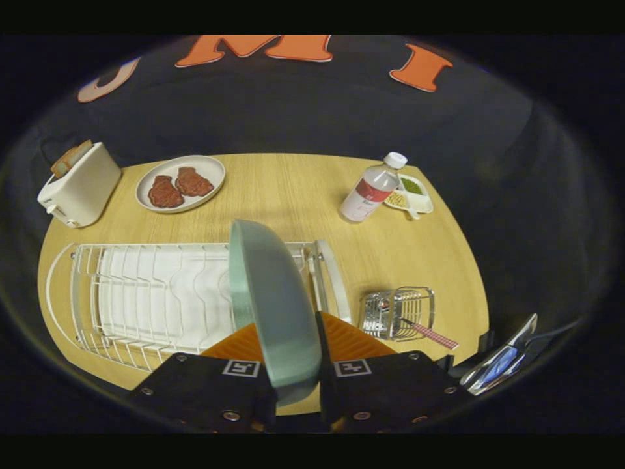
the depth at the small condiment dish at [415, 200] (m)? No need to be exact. roughly 0.47 m
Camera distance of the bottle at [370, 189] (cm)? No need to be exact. roughly 32 cm
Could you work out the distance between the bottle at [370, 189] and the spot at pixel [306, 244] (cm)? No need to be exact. roughly 14 cm
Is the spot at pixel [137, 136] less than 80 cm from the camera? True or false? true
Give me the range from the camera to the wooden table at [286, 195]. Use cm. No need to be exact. roughly 41 cm
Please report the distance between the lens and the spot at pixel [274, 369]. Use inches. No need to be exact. roughly 3 in
